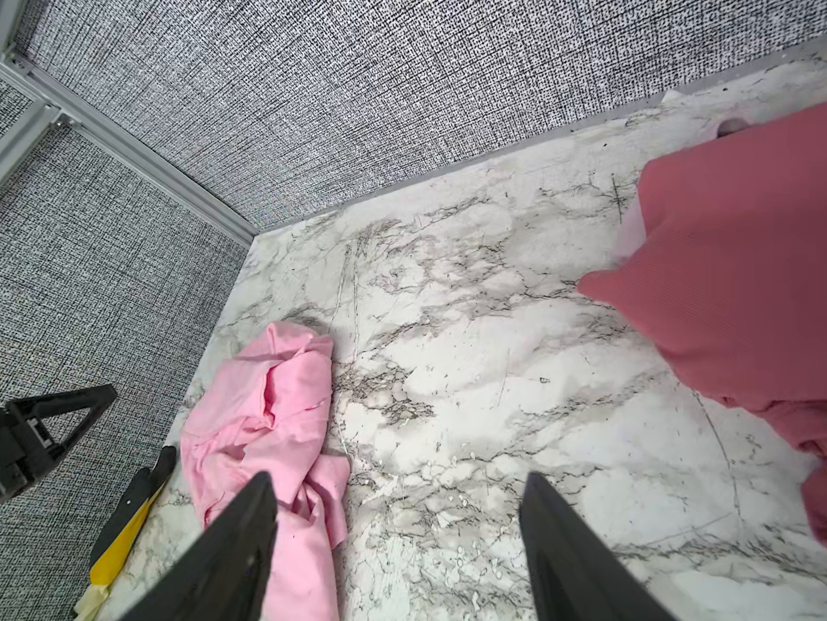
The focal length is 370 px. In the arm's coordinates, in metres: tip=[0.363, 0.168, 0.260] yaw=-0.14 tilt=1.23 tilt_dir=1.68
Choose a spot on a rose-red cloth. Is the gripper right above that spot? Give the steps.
Rose-red cloth: pixel (779, 278)
Going straight down, the gripper lands at: (606, 561)
Offset right in the image ≈ 0.137 m
Offset up in the image ≈ 0.099 m
Image right, in the arm's axes = (cos(yaw), sin(yaw)) = (cos(-0.14), sin(-0.14)) = (0.990, -0.140)
Image up, in the arm's axes = (-sin(yaw), cos(yaw)) = (0.140, 0.990)
Move = offset right × image right + offset up × image up = 0.137 × (0.990, -0.140) + 0.099 × (0.140, 0.990) = (0.149, 0.079) m
Target = tip + move = (0.363, 0.168) + (0.149, 0.079) = (0.512, 0.247) m
Length of the move = √(0.149² + 0.079²) = 0.169 m
Lined up (within 0.02 m)? 0.169 ≥ 0.02, so no
